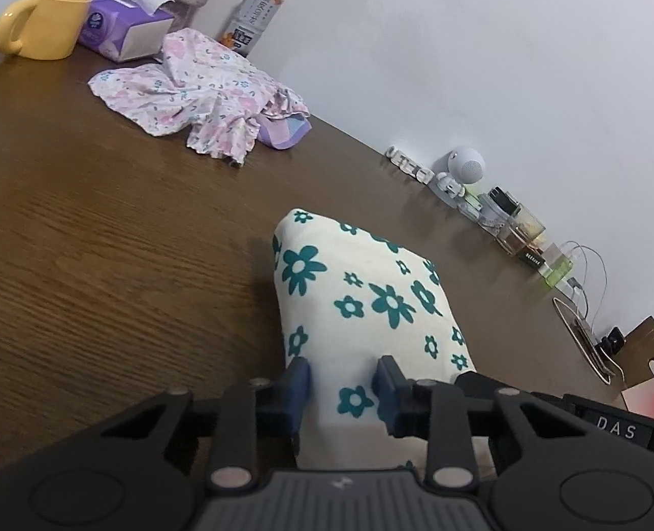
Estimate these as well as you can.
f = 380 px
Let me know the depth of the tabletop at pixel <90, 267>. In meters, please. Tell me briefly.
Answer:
The tabletop at pixel <90, 267> sits 0.179 meters from the camera.
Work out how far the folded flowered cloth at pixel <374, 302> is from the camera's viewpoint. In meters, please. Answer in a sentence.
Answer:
The folded flowered cloth at pixel <374, 302> has a depth from the camera of 0.190 meters.
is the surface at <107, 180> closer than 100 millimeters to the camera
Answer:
No
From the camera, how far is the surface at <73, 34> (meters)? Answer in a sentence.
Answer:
From where the picture was taken, the surface at <73, 34> is about 0.315 meters away.
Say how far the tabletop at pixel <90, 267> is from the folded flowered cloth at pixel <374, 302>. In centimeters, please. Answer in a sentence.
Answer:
The straight-line distance between the tabletop at pixel <90, 267> and the folded flowered cloth at pixel <374, 302> is 15.7 centimeters.
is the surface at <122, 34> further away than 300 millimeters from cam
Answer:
Yes
